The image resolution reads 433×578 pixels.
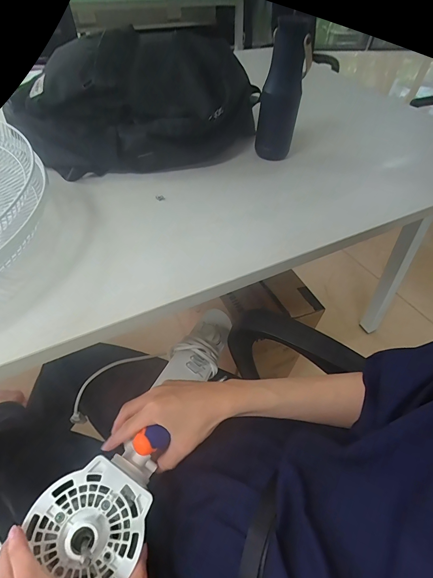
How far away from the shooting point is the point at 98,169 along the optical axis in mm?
556

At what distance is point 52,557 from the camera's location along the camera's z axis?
0.982 ft

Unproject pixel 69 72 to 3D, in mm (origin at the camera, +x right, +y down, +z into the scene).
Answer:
(-250, -367, 530)

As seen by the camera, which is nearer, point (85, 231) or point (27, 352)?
point (27, 352)

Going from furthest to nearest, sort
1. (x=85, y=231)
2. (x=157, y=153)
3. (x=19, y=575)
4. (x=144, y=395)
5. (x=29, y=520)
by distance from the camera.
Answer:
(x=157, y=153), (x=85, y=231), (x=144, y=395), (x=29, y=520), (x=19, y=575)

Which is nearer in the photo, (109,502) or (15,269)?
(109,502)

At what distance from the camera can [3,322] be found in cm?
36.8

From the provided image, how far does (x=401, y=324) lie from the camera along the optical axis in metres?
1.382

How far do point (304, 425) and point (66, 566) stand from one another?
0.984 feet

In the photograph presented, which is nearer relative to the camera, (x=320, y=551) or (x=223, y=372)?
(x=320, y=551)

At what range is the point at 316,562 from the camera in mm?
279

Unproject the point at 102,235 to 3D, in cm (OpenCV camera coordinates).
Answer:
(-17.3, -8.1, 47.4)

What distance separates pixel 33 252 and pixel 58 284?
7.4cm

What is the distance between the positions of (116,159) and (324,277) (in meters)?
1.092

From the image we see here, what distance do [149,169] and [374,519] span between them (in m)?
0.563

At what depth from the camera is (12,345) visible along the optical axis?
0.347 metres

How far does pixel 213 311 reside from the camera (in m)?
0.660

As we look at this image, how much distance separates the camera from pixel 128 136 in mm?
540

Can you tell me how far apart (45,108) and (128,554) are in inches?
25.99

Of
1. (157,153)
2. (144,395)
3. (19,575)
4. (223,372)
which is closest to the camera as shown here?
(19,575)

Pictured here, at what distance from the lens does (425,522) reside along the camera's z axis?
0.769 ft

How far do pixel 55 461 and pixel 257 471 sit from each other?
36.4 centimetres

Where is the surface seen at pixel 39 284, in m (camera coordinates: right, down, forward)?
(-0.232, -0.006, 0.409)
